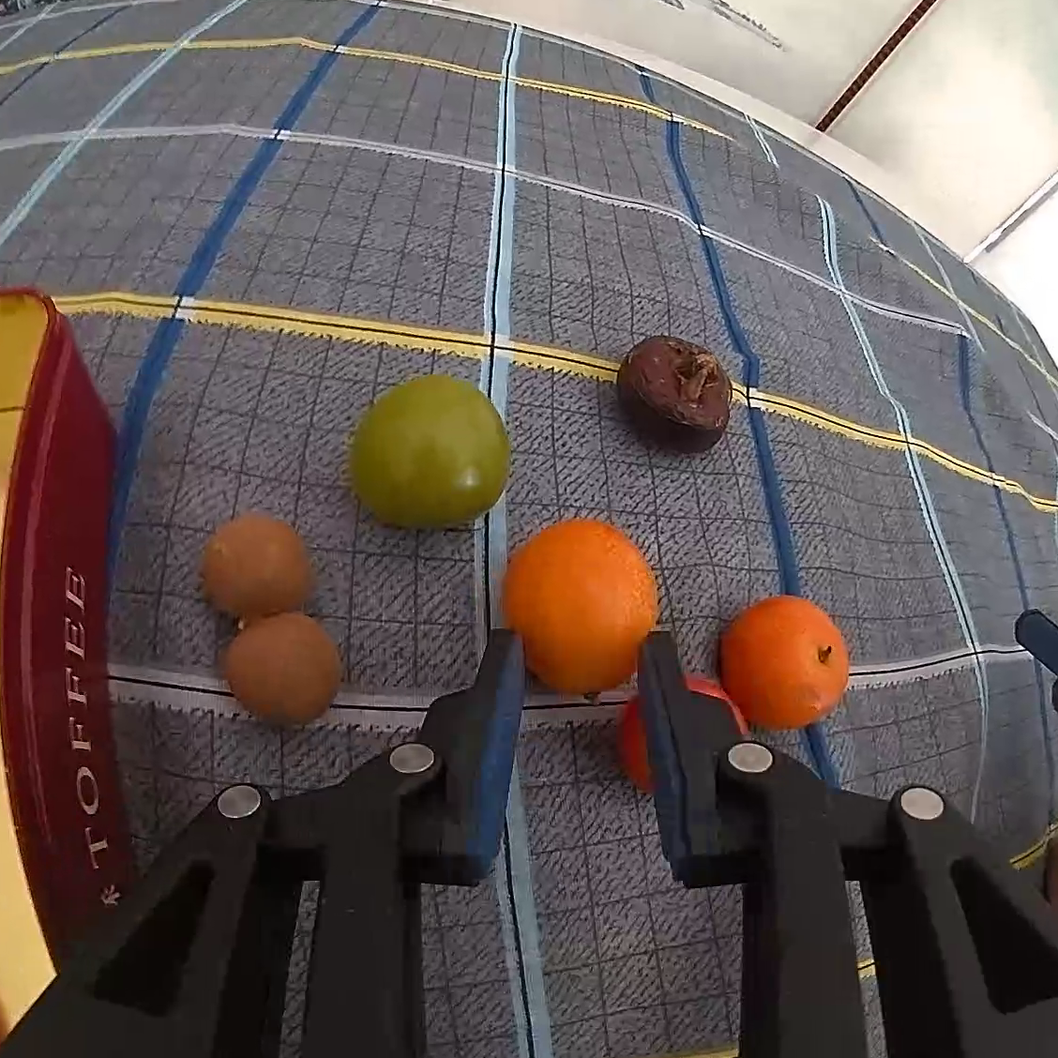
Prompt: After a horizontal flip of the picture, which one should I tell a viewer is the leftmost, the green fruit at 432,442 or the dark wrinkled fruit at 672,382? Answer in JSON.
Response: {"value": "the dark wrinkled fruit"}

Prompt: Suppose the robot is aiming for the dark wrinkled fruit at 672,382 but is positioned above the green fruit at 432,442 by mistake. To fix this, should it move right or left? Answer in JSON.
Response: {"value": "right"}

